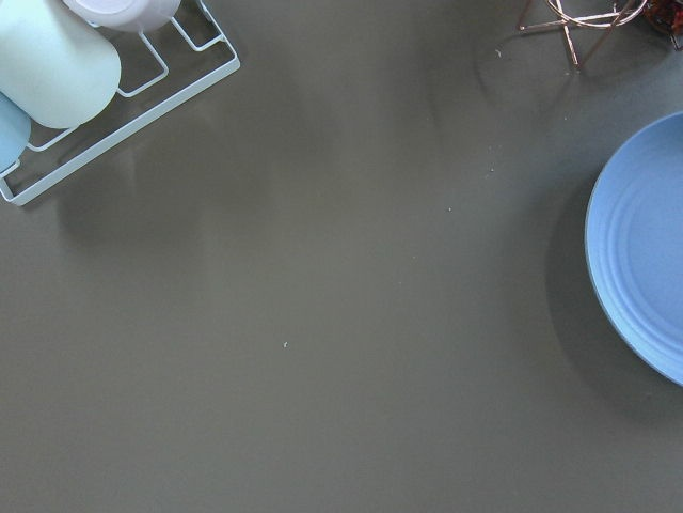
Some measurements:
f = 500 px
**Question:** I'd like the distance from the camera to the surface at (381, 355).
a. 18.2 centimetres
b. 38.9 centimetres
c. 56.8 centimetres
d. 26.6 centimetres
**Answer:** b

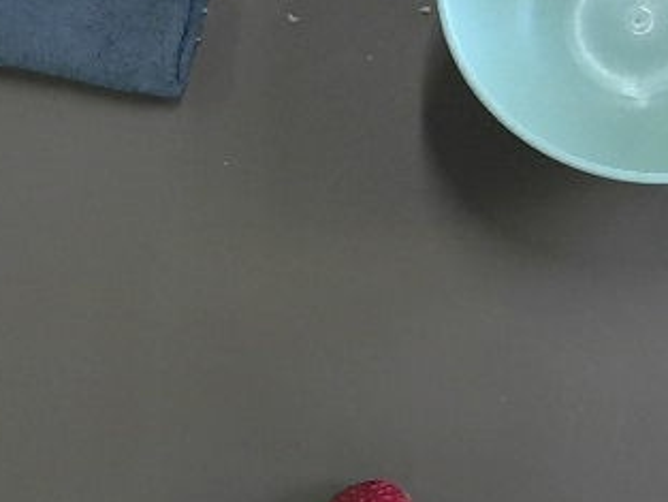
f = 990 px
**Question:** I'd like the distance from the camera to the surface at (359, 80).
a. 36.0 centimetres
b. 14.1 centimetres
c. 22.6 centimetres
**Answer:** a

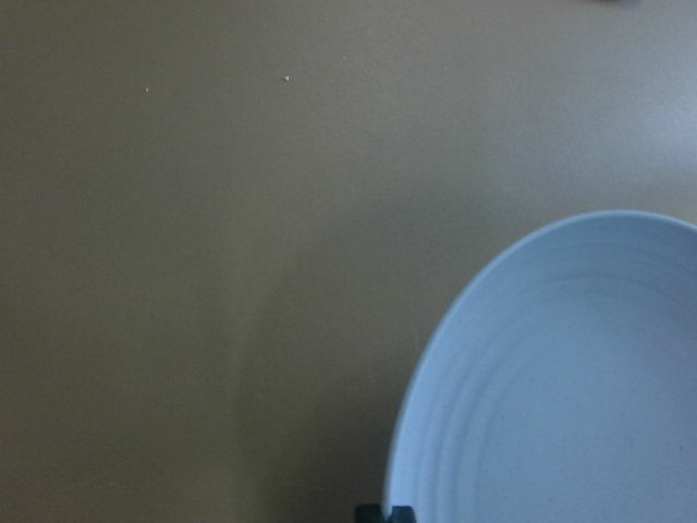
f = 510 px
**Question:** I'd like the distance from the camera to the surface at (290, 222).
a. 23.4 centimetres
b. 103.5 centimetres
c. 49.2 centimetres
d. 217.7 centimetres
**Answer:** a

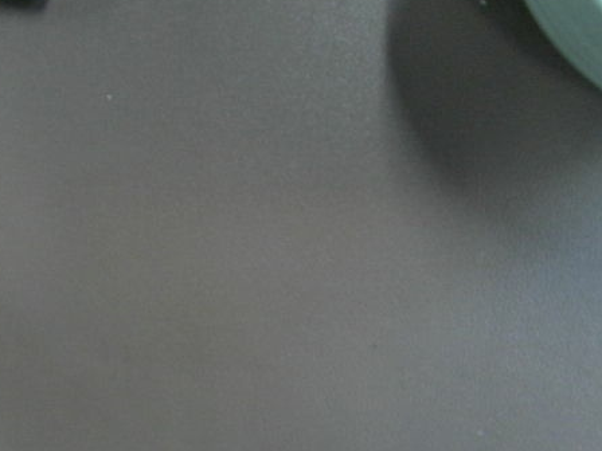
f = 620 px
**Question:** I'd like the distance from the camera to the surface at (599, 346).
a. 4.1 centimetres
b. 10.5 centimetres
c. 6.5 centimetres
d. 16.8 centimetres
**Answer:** d

